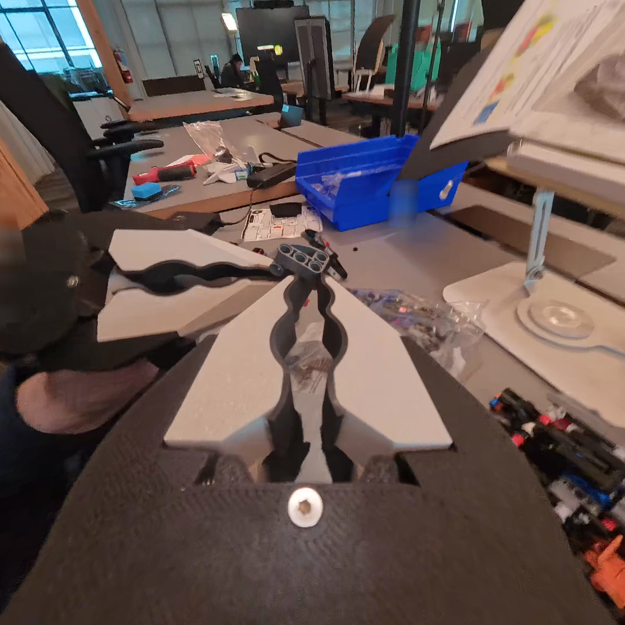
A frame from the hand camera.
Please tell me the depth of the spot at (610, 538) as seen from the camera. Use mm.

About 177 mm.

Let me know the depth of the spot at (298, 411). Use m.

It's 0.287 m away.

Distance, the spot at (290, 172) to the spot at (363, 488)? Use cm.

Around 75.9 cm.

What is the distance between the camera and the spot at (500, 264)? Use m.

The camera is 0.450 m from the spot at (500, 264).

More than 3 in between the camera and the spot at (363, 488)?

no

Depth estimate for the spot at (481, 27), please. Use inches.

192.1 in from the camera.

